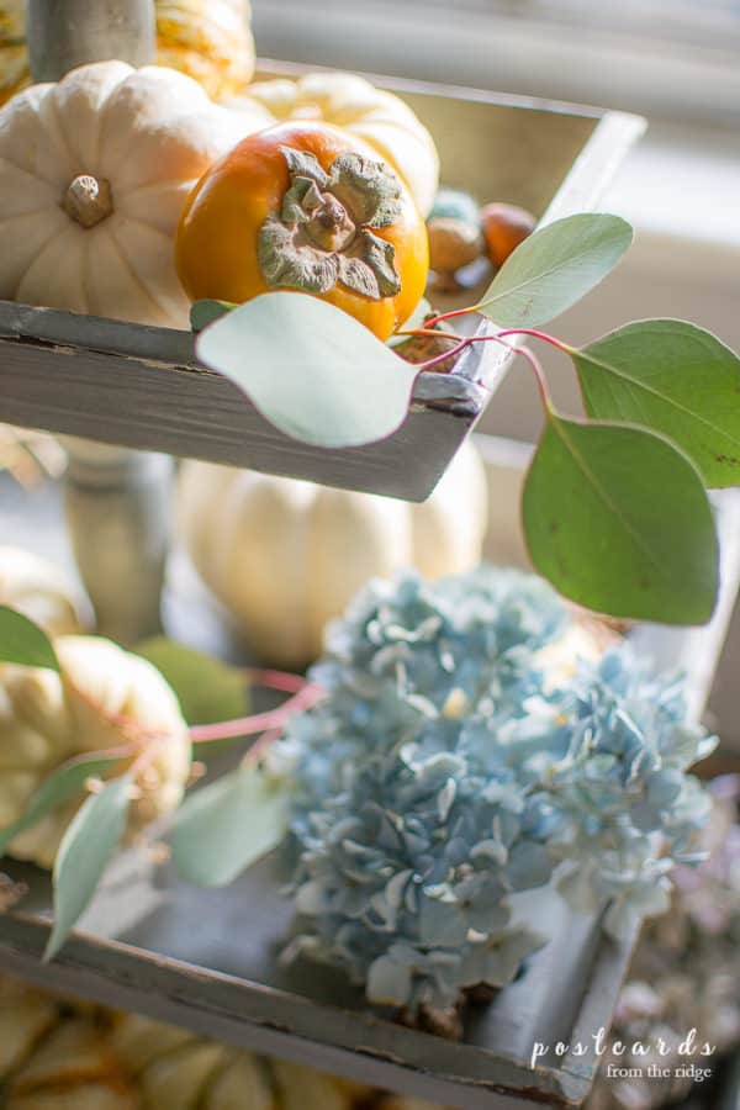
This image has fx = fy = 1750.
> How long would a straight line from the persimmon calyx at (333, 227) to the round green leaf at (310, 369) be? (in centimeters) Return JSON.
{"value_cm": 7.6}
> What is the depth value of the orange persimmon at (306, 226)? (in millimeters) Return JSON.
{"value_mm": 486}
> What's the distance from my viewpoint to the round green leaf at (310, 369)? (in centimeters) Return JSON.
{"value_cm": 42.4}
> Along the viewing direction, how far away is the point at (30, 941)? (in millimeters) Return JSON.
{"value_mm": 669}
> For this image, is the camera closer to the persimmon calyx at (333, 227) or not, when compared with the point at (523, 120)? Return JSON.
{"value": true}
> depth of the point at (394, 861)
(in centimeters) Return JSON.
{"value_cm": 62.5}
